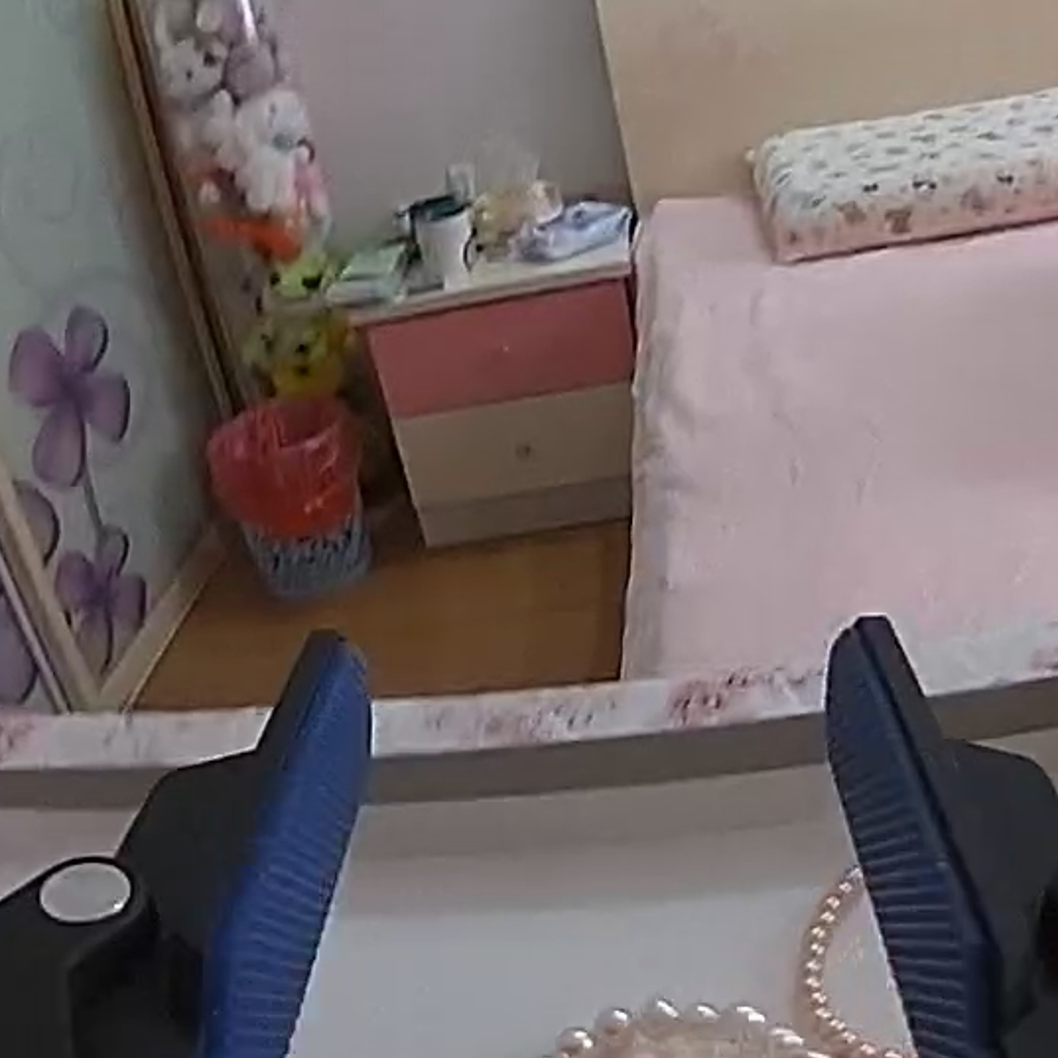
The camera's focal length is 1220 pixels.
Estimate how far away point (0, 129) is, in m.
1.680
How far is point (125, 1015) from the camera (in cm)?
6.8
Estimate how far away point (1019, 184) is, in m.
1.662
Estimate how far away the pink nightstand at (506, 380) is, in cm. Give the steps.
True size: about 46.5 cm
Endpoints: (488, 263), (529, 531)
Size in pixels = sqrt((529 - 488)^2 + (531 - 263)^2) = 271 px
Depth = focal length * true size / size in pixels = 1220 * 46.5 / 271 = 209.3 cm
